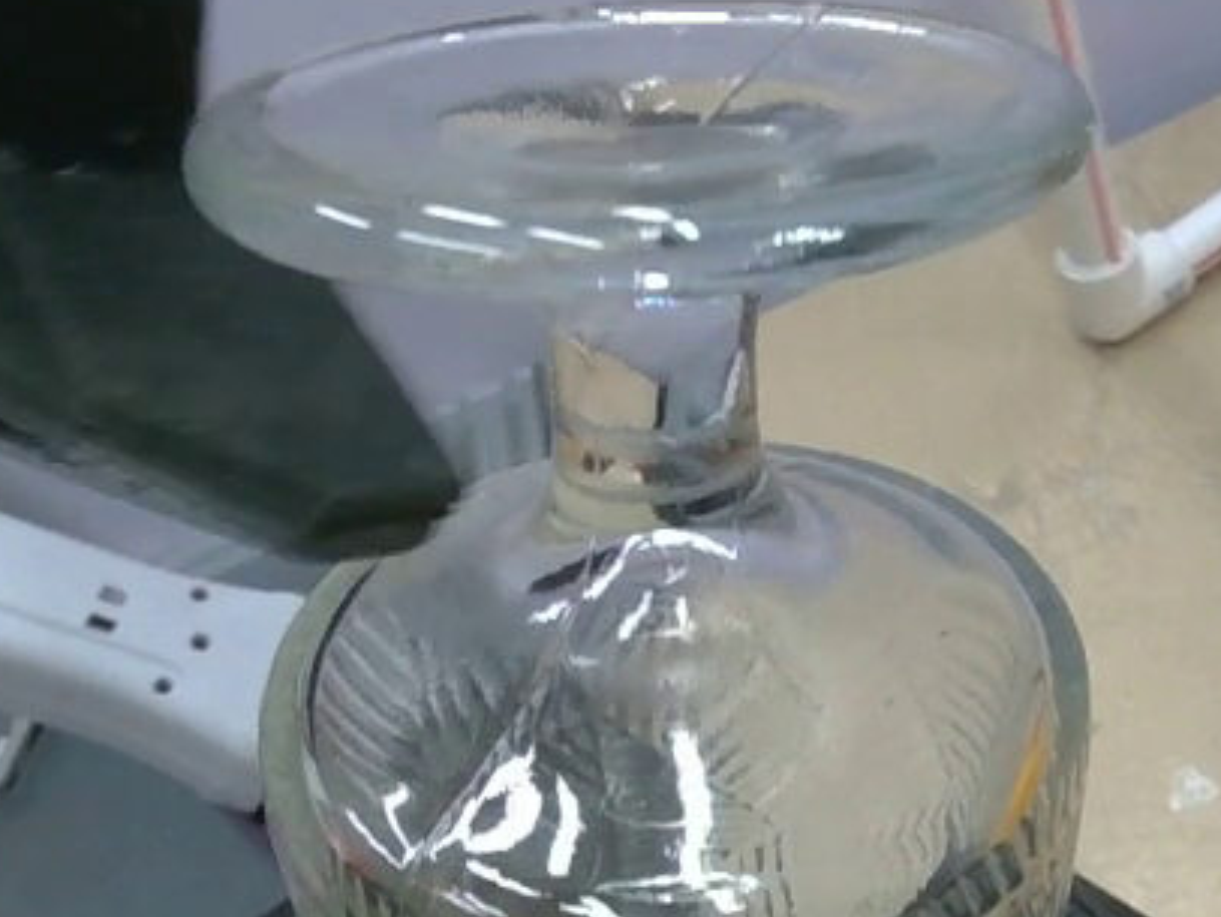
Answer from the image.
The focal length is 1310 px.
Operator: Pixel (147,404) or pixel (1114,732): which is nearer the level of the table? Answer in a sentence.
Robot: Pixel (1114,732) is lower.
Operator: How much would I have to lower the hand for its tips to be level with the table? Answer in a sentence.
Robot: I'd estimate 0.314 m.
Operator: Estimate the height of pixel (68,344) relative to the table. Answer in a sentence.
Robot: Its height is 0.385 m.
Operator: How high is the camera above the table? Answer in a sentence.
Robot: The camera is at 0.439 m.
